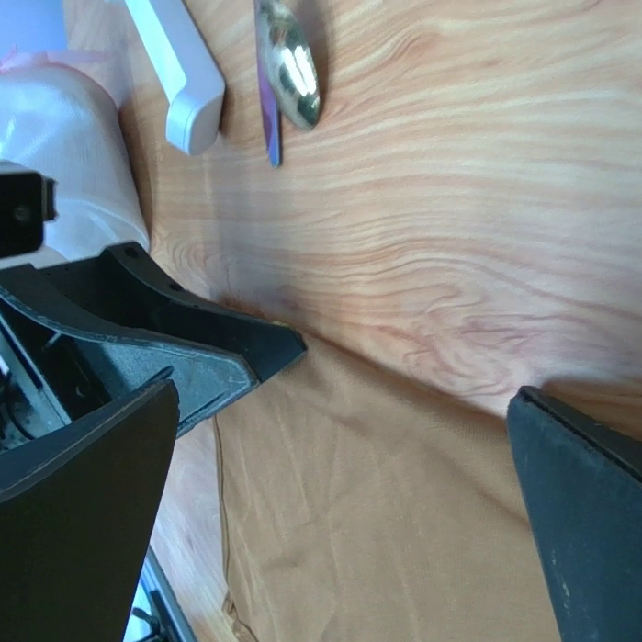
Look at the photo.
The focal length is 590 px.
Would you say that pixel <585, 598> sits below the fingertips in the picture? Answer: yes
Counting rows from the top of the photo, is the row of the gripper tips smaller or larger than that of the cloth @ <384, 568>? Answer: smaller
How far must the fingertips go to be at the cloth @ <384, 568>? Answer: 111 mm
